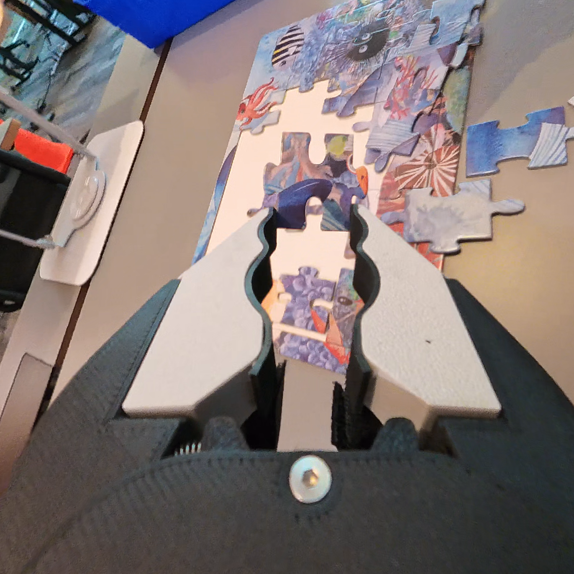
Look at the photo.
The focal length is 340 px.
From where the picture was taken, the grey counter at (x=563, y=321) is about 0.14 m away.
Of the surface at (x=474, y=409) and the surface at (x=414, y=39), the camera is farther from the surface at (x=414, y=39).
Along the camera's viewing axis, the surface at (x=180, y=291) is 0.09 m out.
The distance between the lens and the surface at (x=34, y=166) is 1.22 m.
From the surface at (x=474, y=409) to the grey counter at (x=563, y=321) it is 0.12 m.
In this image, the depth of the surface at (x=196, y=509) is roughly 0.05 m.
